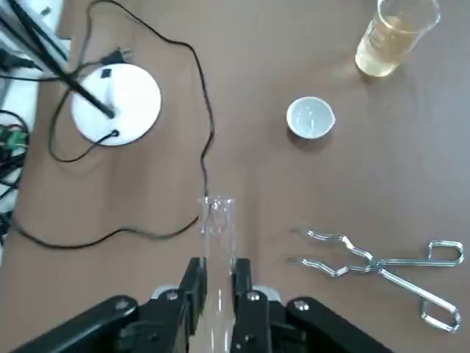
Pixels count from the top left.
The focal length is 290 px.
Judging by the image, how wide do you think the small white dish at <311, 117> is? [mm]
To grasp the small white dish at <311, 117>, the gripper must open about 66 millimeters.

